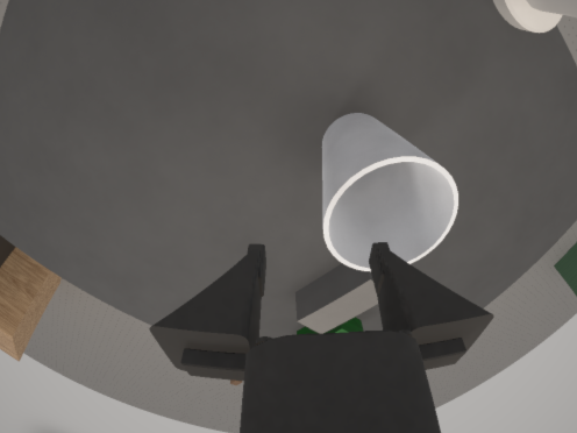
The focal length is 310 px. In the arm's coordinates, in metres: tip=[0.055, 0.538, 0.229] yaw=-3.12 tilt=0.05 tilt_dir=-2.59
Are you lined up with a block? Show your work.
Block: pixel (335, 298)
Spot straight below the gripper: (298, 127)
Gap right in the picture ≈ 0.036 m
Gap up in the picture ≈ -0.169 m
Picture right, in the arm's axes = (cos(yaw), sin(yaw)) = (cos(-3.12), sin(-3.12)) = (-1.000, -0.022)
Picture up, in the arm's axes = (-sin(yaw), cos(yaw)) = (0.022, -1.000)
Move = gap right * picture right + gap up * picture up = 0.036 * (-1.000, -0.022) + (-0.169) * (0.022, -1.000) = (-0.040, 0.168) m
New position = tip + move = (0.055, 0.538) + (-0.040, 0.168) = (0.015, 0.706) m
Length of the move = sqrt((-0.040)^2 + 0.168^2) = 0.173 m
Lined up (within 0.02 m)? 0.173 >= 0.02, so no
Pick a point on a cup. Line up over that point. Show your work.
Cup: pixel (383, 194)
Spot straight below the gripper: (298, 127)
Gap right in the picture ≈ 0.064 m
Gap up in the picture ≈ -0.041 m
Picture right, in the arm's axes = (cos(yaw), sin(yaw)) = (cos(-3.12), sin(-3.12)) = (-1.000, -0.022)
Picture up, in the arm's axes = (-sin(yaw), cos(yaw)) = (0.022, -1.000)
Move = gap right * picture right + gap up * picture up = 0.064 * (-1.000, -0.022) + (-0.041) * (0.022, -1.000) = (-0.065, 0.040) m
New position = tip + move = (0.055, 0.538) + (-0.065, 0.040) = (-0.010, 0.578) m
Length of the move = sqrt((-0.065)^2 + 0.040^2) = 0.076 m
Lined up before the move (within 0.02 m)? 0.076 >= 0.02, so no
